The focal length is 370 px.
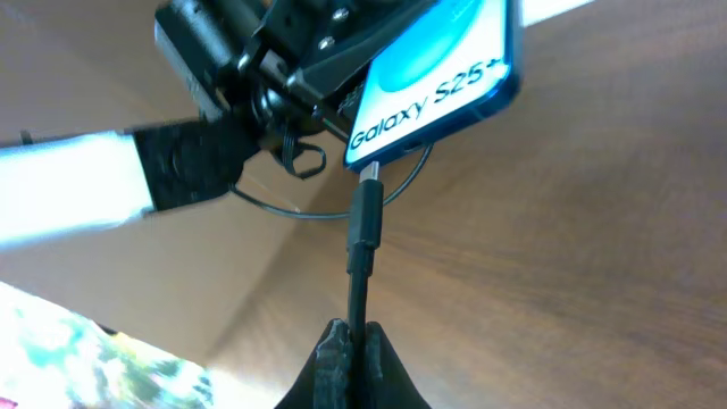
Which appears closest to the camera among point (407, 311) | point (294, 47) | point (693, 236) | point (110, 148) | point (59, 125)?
point (294, 47)

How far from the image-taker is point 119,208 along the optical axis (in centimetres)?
22.7

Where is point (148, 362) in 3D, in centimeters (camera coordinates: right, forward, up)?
(-121.1, 208.6, -91.0)

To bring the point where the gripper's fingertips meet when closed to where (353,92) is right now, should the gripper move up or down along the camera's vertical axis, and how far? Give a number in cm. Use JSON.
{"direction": "up", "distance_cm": 9.7}

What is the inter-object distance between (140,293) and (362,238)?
32.31 inches

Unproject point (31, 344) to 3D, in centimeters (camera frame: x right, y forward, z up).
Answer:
(-167.1, 185.7, -71.7)

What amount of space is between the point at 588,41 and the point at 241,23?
424mm

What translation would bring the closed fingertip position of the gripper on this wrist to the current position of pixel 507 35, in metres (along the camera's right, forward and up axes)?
(0.044, 0.015, 0.085)

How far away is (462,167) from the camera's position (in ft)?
1.656

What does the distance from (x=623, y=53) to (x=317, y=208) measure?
60.4cm

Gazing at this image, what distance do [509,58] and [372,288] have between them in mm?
428

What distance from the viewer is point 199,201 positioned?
0.820 feet

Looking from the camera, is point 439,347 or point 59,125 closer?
point 439,347

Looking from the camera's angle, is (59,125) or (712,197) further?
(59,125)

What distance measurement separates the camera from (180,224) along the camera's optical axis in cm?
78.0

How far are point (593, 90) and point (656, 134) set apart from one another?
0.107m

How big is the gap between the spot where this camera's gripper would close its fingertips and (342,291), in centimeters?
46.8

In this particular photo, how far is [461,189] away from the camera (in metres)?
0.478

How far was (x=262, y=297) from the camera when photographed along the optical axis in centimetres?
77.0

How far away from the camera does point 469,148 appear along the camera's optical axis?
518mm

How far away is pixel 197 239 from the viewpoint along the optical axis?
79.7 centimetres

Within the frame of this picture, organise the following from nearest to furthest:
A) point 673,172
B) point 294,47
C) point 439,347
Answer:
1. point 294,47
2. point 673,172
3. point 439,347

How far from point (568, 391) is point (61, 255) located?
0.839m

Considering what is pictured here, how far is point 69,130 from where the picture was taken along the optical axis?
0.678 metres

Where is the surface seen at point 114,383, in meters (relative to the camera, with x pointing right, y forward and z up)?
(-1.367, 2.027, -0.999)

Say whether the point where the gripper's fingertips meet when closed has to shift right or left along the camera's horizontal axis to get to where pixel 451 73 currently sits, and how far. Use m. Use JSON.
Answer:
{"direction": "right", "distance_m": 0.030}

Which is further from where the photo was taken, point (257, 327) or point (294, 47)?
point (257, 327)
